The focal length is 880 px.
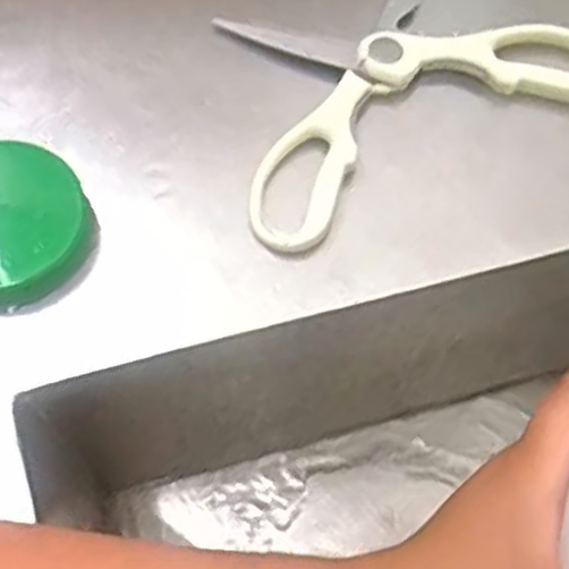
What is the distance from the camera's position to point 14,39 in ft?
1.391

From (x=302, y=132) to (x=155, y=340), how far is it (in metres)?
0.115

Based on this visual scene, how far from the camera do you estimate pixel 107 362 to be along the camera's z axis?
1.184ft

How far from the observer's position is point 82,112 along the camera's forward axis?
1.339 feet

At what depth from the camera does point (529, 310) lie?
45.9 centimetres

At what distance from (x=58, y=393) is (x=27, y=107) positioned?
13.6 cm

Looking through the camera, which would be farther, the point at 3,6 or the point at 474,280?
the point at 3,6

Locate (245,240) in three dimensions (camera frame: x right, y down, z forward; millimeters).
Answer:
(-17, -19, 381)

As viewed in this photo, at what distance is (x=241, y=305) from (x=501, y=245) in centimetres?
11.7

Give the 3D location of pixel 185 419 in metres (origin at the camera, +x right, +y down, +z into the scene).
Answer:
(-0.051, 0.070, 0.452)

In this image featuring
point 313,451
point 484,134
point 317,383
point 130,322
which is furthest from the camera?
point 313,451

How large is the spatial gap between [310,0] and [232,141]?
94 mm

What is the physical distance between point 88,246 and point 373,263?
0.123 m

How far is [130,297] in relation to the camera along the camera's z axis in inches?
14.63

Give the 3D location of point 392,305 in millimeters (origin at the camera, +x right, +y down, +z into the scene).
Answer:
(48, 9, 385)

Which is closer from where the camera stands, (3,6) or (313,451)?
(3,6)

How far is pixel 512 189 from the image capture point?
397 mm

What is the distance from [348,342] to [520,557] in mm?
174

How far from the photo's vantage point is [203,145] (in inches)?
15.84

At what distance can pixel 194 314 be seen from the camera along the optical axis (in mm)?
368

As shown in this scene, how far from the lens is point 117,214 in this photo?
1.272 feet

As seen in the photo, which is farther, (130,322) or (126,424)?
(126,424)

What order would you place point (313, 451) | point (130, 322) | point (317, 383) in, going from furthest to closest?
point (313, 451) → point (317, 383) → point (130, 322)
